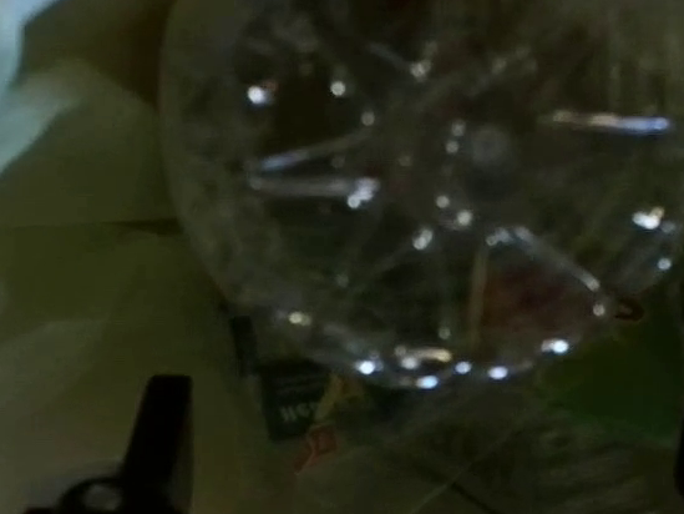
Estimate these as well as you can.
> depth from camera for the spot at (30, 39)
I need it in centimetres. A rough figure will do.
That's 9cm.
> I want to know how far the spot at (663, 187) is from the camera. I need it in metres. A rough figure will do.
Roughly 0.11m from the viewpoint.
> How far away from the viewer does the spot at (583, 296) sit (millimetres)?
107mm from the camera.
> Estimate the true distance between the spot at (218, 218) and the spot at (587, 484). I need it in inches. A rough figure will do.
roughly 7in
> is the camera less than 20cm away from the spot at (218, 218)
yes
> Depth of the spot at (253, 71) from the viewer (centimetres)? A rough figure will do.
It's roughly 10cm from the lens.
